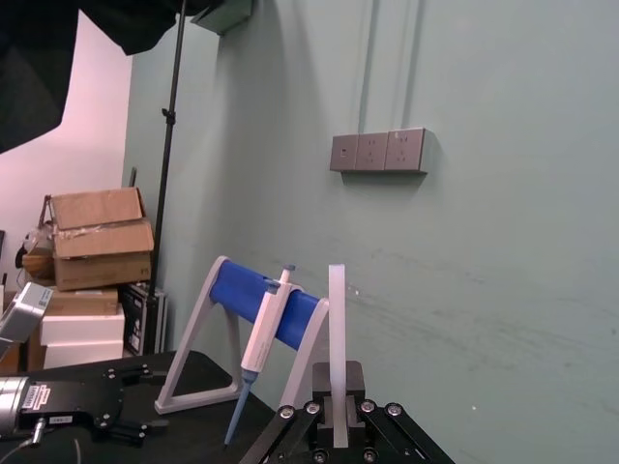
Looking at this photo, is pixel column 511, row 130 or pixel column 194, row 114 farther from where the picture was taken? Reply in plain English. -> pixel column 194, row 114
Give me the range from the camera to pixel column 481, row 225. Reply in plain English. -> Roughly 27.6 inches from the viewpoint.
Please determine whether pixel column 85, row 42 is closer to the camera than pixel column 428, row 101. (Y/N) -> N
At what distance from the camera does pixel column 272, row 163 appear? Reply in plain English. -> I'd say 47.2 inches.
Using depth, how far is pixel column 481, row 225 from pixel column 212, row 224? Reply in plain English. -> My estimate is 41.1 inches.
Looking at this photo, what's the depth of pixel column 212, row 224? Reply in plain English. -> That's 58.0 inches.
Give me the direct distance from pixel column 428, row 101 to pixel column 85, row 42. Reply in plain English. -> Around 91.8 inches.
